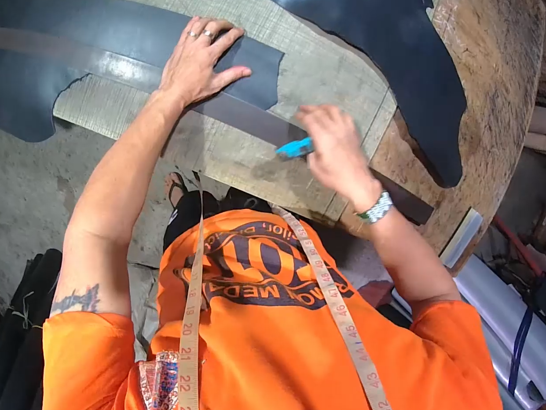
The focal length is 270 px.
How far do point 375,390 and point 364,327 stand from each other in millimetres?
63

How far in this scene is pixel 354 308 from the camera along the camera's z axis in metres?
0.241

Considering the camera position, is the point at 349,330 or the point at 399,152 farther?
the point at 399,152

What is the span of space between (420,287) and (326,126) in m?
0.267

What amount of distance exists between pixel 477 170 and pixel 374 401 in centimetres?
72.0

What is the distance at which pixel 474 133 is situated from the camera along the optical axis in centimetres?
55.6

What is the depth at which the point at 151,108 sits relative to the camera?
32.9 cm

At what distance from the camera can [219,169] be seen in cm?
46.5

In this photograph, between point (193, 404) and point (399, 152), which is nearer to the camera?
point (193, 404)

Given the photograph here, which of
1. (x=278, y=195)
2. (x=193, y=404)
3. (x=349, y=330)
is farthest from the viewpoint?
(x=278, y=195)

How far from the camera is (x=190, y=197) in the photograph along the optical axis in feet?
4.427

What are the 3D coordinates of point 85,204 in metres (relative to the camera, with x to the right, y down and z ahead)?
(-0.201, 0.000, 0.240)

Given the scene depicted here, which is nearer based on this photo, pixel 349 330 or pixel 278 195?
pixel 349 330

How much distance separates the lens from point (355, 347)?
0.191m

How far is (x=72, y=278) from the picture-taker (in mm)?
200

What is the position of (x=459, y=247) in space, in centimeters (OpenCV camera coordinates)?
(54.5, 12.2, 64.3)

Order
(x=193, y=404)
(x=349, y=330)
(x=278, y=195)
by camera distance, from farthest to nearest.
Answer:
(x=278, y=195) > (x=349, y=330) > (x=193, y=404)

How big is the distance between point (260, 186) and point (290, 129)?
116 millimetres

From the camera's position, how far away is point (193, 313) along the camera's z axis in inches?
8.50

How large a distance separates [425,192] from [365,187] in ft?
1.074

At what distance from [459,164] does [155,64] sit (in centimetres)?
71.9

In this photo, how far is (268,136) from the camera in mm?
453

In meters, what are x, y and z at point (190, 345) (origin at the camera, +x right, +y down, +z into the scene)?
(-0.063, 0.110, 0.183)
